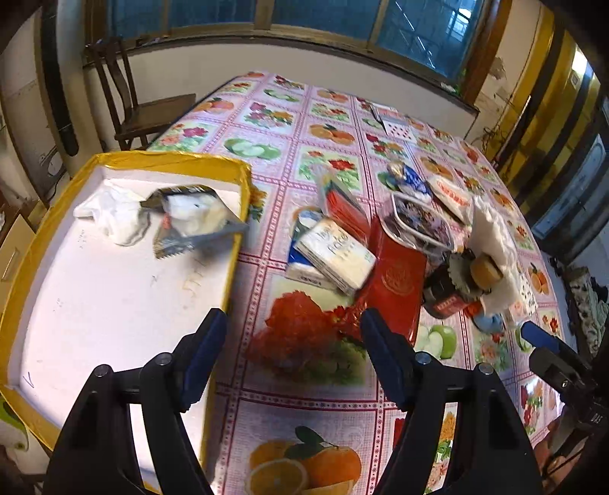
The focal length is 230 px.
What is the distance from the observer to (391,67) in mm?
930

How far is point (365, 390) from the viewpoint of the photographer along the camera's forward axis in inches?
6.70

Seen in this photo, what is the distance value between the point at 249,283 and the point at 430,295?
7.33 inches

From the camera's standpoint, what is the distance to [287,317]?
0.17m

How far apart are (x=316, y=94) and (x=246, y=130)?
319 mm

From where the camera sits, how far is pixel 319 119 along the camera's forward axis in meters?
0.45

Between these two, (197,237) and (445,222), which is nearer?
(197,237)

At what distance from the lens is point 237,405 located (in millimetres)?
149

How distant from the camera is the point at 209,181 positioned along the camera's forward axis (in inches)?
10.26

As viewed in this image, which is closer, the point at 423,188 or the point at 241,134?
the point at 423,188

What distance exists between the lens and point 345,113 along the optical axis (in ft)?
1.64

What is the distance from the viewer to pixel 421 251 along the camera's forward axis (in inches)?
9.50

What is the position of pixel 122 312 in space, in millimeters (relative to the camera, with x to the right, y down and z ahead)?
(-152, 56, 165)

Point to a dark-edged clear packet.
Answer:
(192, 214)

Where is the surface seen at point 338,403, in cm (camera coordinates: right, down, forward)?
(3.8, 12.7, 16.1)

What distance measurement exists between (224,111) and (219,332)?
424mm

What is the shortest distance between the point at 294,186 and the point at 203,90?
1.36 meters

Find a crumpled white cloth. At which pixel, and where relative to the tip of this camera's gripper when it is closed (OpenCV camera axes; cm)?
[114,214], offset (-18.4, -7.1, 6.0)

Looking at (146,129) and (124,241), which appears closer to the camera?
(124,241)
